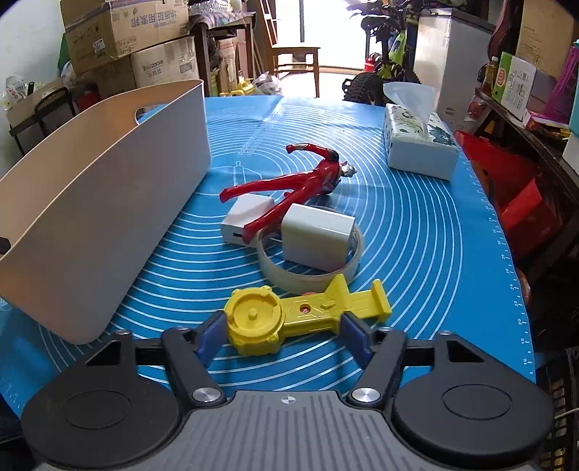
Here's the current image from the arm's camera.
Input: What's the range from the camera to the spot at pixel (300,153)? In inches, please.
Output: 14.0 inches
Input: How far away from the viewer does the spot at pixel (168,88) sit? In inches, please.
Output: 10.8 inches
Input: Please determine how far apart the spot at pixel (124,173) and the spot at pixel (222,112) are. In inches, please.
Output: 15.4 inches
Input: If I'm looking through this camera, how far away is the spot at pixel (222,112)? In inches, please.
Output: 19.1 inches
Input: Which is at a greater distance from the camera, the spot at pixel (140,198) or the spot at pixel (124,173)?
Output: the spot at pixel (140,198)
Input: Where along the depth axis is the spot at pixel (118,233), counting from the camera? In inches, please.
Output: 7.0 inches
